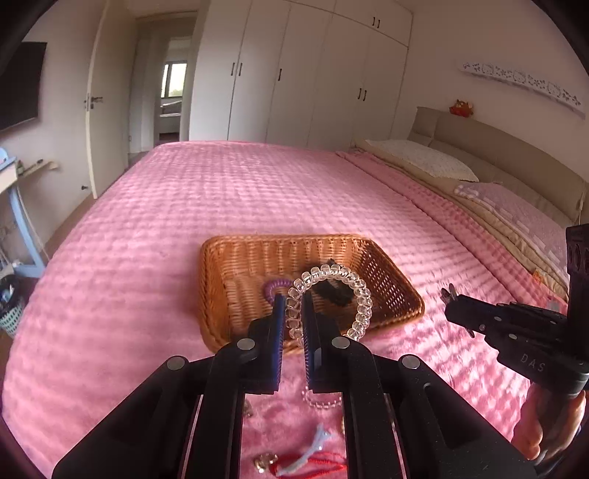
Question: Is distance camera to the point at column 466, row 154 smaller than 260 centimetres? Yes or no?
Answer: yes

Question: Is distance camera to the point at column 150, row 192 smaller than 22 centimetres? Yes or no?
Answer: no

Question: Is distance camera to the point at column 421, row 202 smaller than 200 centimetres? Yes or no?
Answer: yes

